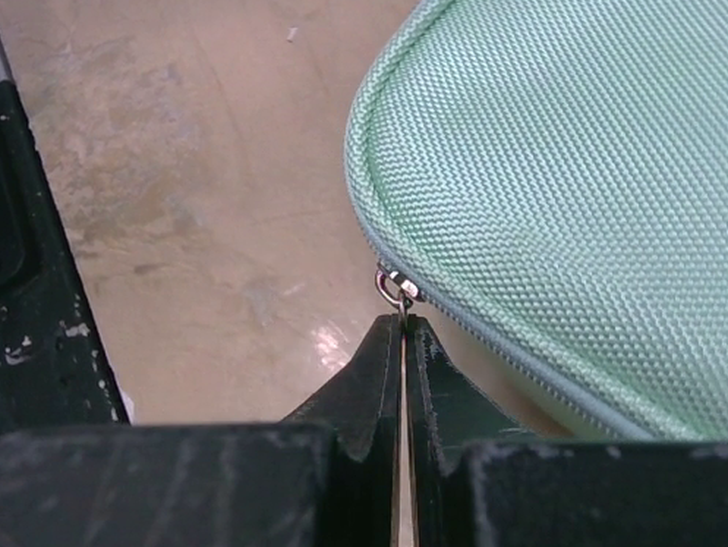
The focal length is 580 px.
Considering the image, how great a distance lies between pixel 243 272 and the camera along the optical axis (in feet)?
0.804

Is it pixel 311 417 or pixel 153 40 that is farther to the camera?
pixel 153 40

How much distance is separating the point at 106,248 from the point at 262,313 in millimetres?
90

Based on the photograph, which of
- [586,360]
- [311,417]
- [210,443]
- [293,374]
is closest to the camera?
[210,443]

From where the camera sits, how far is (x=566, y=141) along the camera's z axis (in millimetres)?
130

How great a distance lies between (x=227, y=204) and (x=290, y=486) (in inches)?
9.33

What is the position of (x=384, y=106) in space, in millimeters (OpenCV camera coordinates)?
(5, -40, 139)

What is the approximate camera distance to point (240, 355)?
0.764 ft

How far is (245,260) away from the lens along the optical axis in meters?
0.247

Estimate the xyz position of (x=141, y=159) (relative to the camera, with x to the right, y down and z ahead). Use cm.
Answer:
(-10.7, -5.5, 28.4)

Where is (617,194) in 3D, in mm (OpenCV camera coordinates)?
(57, -18, 124)

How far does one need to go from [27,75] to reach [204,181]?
0.489 ft

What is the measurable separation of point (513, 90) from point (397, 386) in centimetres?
8.1

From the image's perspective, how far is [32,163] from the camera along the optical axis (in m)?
0.303

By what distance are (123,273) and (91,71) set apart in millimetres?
127

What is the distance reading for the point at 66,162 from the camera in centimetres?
29.9

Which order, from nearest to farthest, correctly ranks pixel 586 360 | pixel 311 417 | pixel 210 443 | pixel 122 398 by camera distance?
pixel 210 443, pixel 311 417, pixel 586 360, pixel 122 398

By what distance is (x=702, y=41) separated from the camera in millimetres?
133

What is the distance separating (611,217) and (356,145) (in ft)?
0.197

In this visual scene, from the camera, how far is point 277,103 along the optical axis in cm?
27.0

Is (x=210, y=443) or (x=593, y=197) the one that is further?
(x=593, y=197)

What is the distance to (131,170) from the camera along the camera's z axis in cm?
28.4
